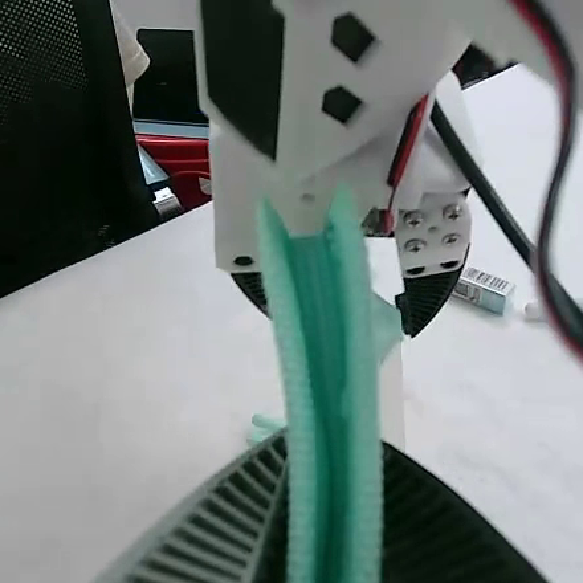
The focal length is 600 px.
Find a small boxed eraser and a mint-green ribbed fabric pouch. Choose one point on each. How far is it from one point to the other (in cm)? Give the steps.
Small boxed eraser: at (488, 292), depth ≈ 36.4 cm
Mint-green ribbed fabric pouch: at (341, 493), depth ≈ 10.3 cm
Difference across the image ≈ 9.4 cm
Depth difference = 36.4 - 10.3 = 26.1 cm
Straight-line distance = √(difference across the image² + depth difference²) = √(9.4² + 26.1²) = 27.7 cm
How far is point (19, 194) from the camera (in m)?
0.505
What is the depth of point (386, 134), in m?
0.131
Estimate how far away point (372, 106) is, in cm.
12.1
